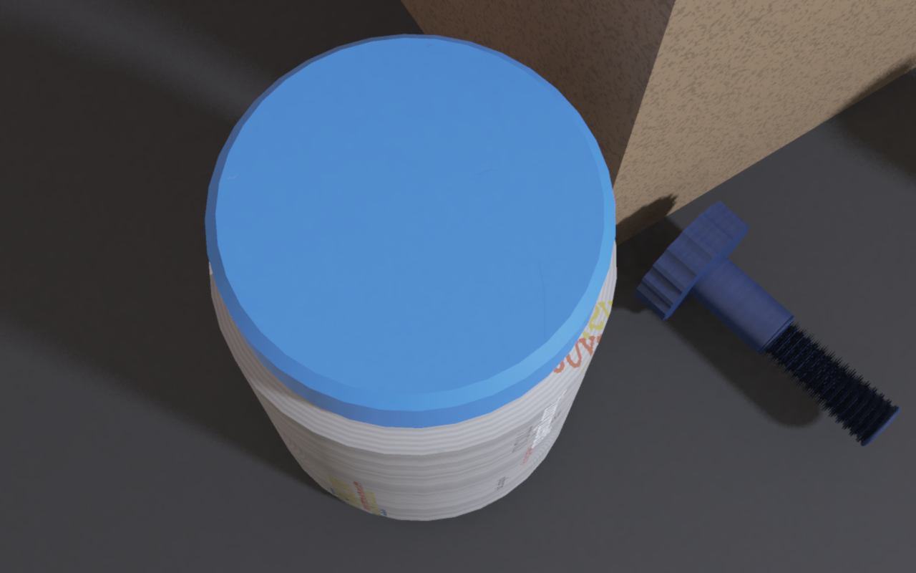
Q1. Work out how far the bolt @ (758, 319) is from the camera's viewpoint.
(A) 249 millimetres
(B) 467 millimetres
A1. (A) 249 millimetres

Q2. Find the distance between the jar @ (413, 268) and the camera.
(A) 172 millimetres
(B) 589 millimetres
(C) 259 millimetres
(D) 391 millimetres
A2. (A) 172 millimetres

Q3. Measure how far the surface at (767, 310) and the jar @ (413, 268) are from each other.
(A) 42 millimetres
(B) 67 millimetres
(C) 108 millimetres
(D) 26 millimetres
A3. (C) 108 millimetres

Q4. When you look at this photo, can you tell me which of the two, the surface at (695, 240) or the surface at (413, 298), is positioned farther away from the camera that took it?
(A) the surface at (695, 240)
(B) the surface at (413, 298)
A4. (A) the surface at (695, 240)

Q5. What's the depth of the surface at (767, 310) in this frame?
(A) 369 millimetres
(B) 250 millimetres
(C) 545 millimetres
A5. (B) 250 millimetres

Q6. In three-dimensional space, how far apart are the bolt @ (758, 319) and the surface at (413, 298)?
(A) 51 millimetres
(B) 107 millimetres
A6. (B) 107 millimetres

